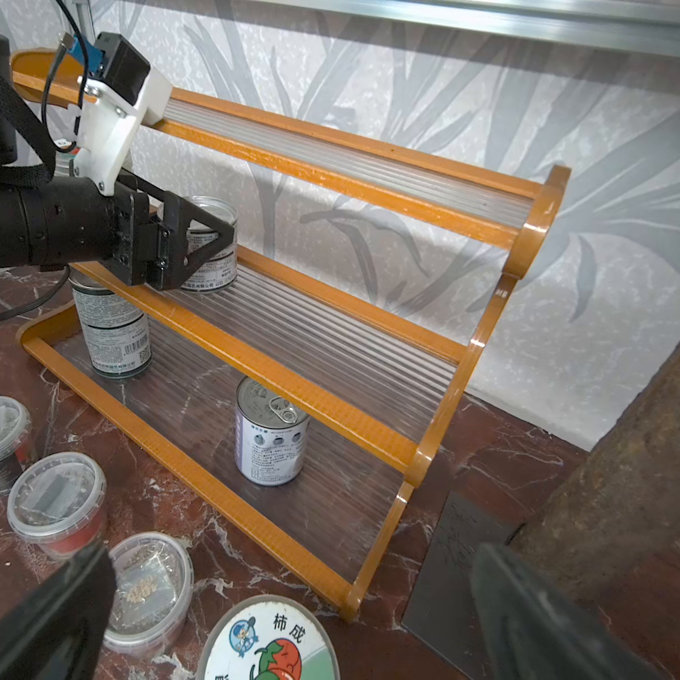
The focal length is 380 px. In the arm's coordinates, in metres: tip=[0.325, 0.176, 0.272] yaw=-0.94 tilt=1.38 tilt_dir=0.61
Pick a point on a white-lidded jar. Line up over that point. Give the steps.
White-lidded jar: at (271, 644)
Where the gripper would land: below the image
Offset right in the image: about 0.001 m
Offset up in the image: about 0.035 m
Image right, in the arm's axes = (cos(yaw), sin(yaw)) = (cos(-0.94), sin(-0.94)) = (0.590, -0.808)
Image up, in the arm's axes = (-sin(yaw), cos(yaw)) = (0.808, 0.590)
Move = offset right * image right + offset up * image up = 0.001 * (0.590, -0.808) + 0.035 * (0.808, 0.590) = (0.029, 0.020) m
New position = tip + move = (0.325, 0.176) + (0.029, 0.020) = (0.354, 0.196) m
Distance to move = sqrt(0.029^2 + 0.020^2) = 0.035 m
Lined up before moving (within 0.02 m)? 0.035 >= 0.02, so no
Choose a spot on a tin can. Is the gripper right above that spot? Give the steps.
Tin can: at (215, 272)
Where the gripper would land: below the image
Offset right in the image: about -0.070 m
Offset up in the image: about 0.290 m
Image right, in the arm's axes = (cos(yaw), sin(yaw)) = (cos(-0.94), sin(-0.94)) = (0.590, -0.808)
Image up, in the arm's axes = (-sin(yaw), cos(yaw)) = (0.808, 0.590)
Move = offset right * image right + offset up * image up = -0.070 * (0.590, -0.808) + 0.290 * (0.808, 0.590) = (0.193, 0.228) m
New position = tip + move = (0.325, 0.176) + (0.193, 0.228) = (0.518, 0.404) m
Distance to move = sqrt(0.193^2 + 0.228^2) = 0.299 m
Lined up (within 0.02 m)? 0.299 >= 0.02, so no
